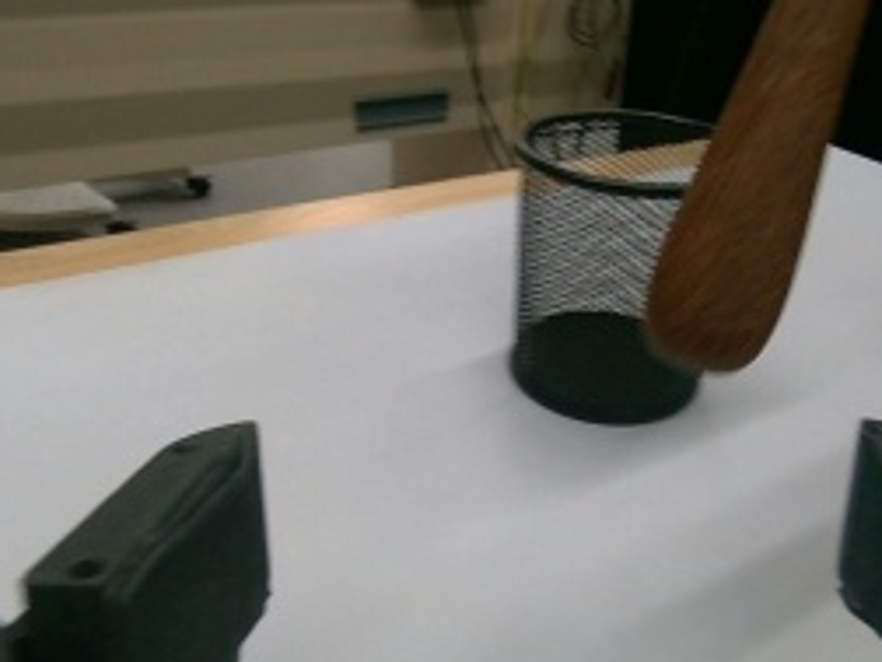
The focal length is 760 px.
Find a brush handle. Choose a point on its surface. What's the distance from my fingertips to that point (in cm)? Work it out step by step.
Where the fingertips would meet: pixel (542, 463), depth ≈ 11.2 cm
Brush handle: pixel (726, 260), depth ≈ 16.3 cm
Forward = object depth - fingertip depth = 16.3 - 11.2 = 5.1 cm
Right of the fingertips ≈ 4.4 cm
Down from the fingertips ≈ -4.1 cm
Total distance = √(forward² + right² + down²) = √(5.1² + 4.4² + (-4.1)²) = 7.9 cm
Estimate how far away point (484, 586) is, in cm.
22.7
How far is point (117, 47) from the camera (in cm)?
121.3
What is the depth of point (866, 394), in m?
0.324
